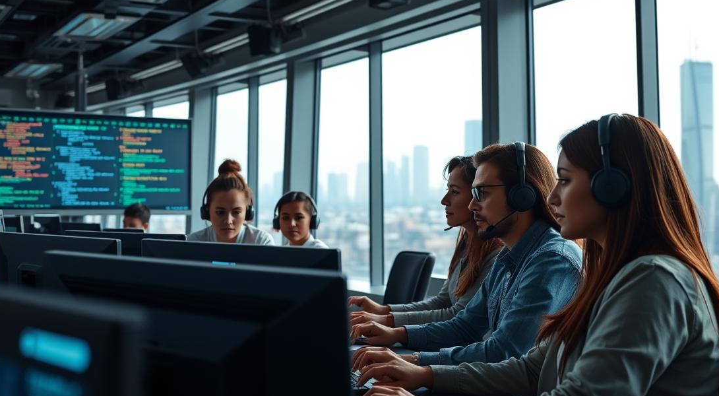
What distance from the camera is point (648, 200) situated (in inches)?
51.7

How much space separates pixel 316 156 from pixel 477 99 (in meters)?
1.98

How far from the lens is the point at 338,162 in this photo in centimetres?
608

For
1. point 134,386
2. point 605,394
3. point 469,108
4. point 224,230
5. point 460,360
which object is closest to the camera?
point 134,386

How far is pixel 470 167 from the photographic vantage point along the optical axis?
2.56 m

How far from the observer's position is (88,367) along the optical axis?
463mm

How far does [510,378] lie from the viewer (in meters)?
1.59

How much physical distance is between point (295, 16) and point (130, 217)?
77.4 inches

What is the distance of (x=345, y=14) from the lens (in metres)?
5.35

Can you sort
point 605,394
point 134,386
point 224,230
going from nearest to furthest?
point 134,386 < point 605,394 < point 224,230

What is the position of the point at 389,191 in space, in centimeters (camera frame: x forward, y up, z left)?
(557, 5, -23)

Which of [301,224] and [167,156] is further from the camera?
[167,156]

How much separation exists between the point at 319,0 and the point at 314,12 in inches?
5.3

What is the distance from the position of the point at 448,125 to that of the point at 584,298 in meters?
3.67

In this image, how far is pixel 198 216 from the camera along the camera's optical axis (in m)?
8.04

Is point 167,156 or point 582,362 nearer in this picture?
point 582,362

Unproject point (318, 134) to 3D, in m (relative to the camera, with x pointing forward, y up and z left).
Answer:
(6.32, 0.55, 0.36)

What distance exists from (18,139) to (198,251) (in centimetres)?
448

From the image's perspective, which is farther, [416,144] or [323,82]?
[323,82]

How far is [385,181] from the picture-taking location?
560 centimetres

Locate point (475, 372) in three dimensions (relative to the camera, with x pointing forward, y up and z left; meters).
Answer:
(1.58, -0.38, -0.25)

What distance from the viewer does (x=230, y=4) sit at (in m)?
5.34

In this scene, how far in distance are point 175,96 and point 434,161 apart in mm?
4511
